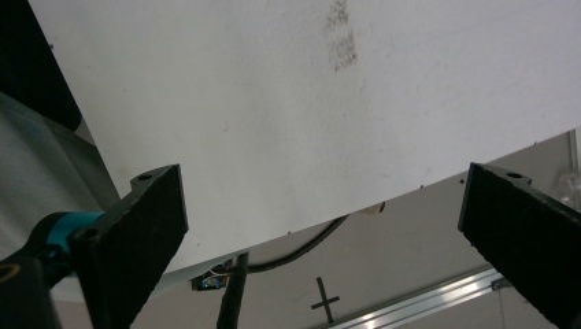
Input: Is it the case that the point at (311, 295) is closer to the camera than the point at (365, 91)?
Output: No.
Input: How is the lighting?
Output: Dim and rather flat
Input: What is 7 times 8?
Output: 7 times 8 is 56.
Input: How far does the point at (298, 115) lie from the point of view of this shot (inches)? Round it.
Output: That's 10 inches.
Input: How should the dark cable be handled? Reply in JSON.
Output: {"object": "dark cable", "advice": ["grip it gently", "avoid sharp bends", "do not pull hard on it"]}
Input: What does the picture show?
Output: Two black gripper fingers are in front of a flat white surface, with dark cables, a metal rail and a grey surface beyond its edge.
Input: Checking: how far is the grey floor near (411, 252) from my camera right now (inches)? Round it.
Output: Approximately 37 inches.
